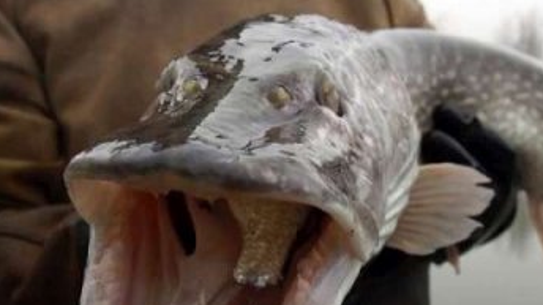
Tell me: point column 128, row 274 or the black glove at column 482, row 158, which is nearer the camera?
point column 128, row 274
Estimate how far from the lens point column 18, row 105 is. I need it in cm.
84.7 cm
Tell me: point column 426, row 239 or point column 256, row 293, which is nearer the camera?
point column 256, row 293
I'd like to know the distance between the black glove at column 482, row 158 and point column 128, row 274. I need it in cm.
41.2 cm
